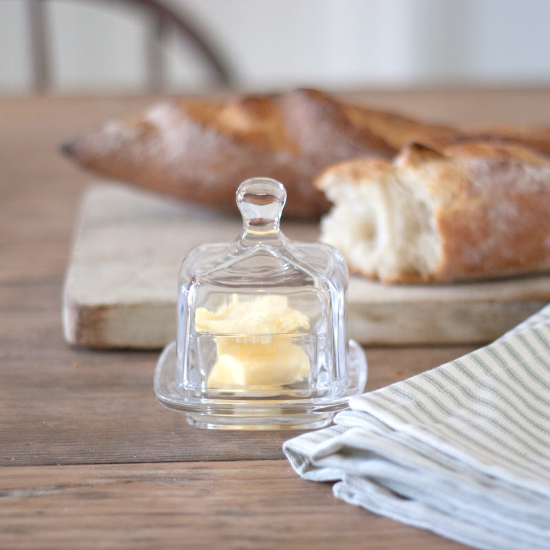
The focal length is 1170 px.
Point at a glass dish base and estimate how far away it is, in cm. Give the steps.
Pixel: (258, 407)
Edges: (159, 401), (364, 389)
Size in the image = sqrt((364 - 159)**2 + (401 - 389)**2) = 205 px
Real size ~ 9.2 cm
Distance from the camera = focal length * real size / size in the image = 1170 * 9.2 / 205 = 52.5 cm
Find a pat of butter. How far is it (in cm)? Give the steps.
Pixel: (255, 342)
Edges: (196, 328), (308, 356)
Size in the image = sqrt((308 - 196)**2 + (356 - 328)**2) = 115 px
Real size ~ 5.2 cm
Distance from the camera = focal length * real size / size in the image = 1170 * 5.2 / 115 = 52.9 cm
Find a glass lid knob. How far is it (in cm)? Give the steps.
Pixel: (260, 205)
Edges: (260, 235), (261, 177)
Size in the image = sqrt((261 - 260)**2 + (235 - 177)**2) = 58 px
Real size ~ 2.6 cm
Distance from the camera = focal length * real size / size in the image = 1170 * 2.6 / 58 = 52.4 cm
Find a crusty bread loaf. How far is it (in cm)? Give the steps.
Pixel: (243, 144)
Edges: (67, 153), (455, 131)
Size in the image = sqrt((455 - 67)**2 + (153 - 131)**2) = 389 px
Real size ~ 26.7 cm
Distance from the camera = focal length * real size / size in the image = 1170 * 26.7 / 389 = 80.3 cm
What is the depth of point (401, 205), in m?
0.693
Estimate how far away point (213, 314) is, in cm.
53.5
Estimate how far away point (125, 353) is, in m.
0.633
